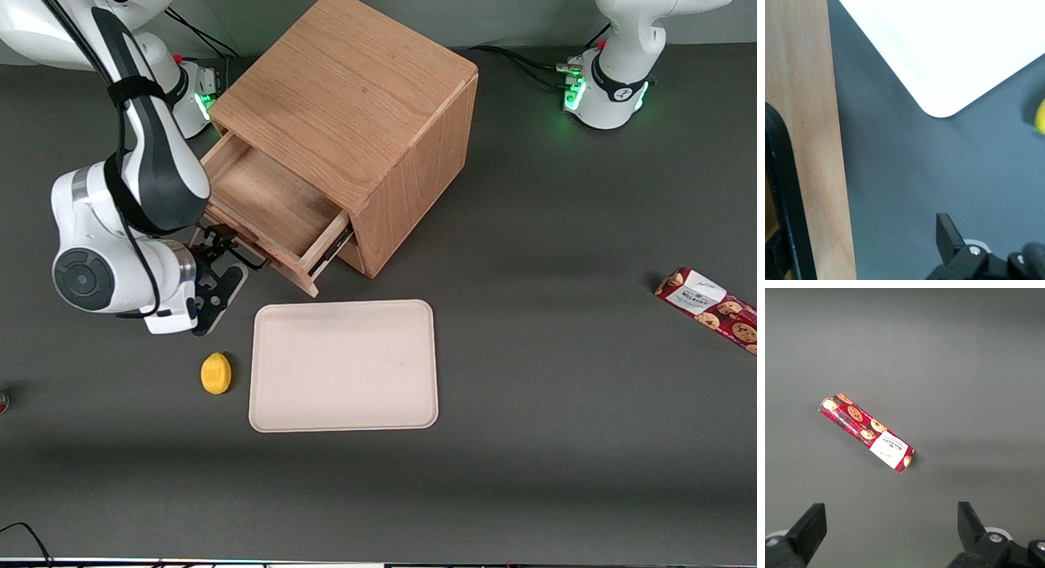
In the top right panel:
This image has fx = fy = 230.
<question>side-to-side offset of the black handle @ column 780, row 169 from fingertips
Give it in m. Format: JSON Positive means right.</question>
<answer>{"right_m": -0.037}</answer>
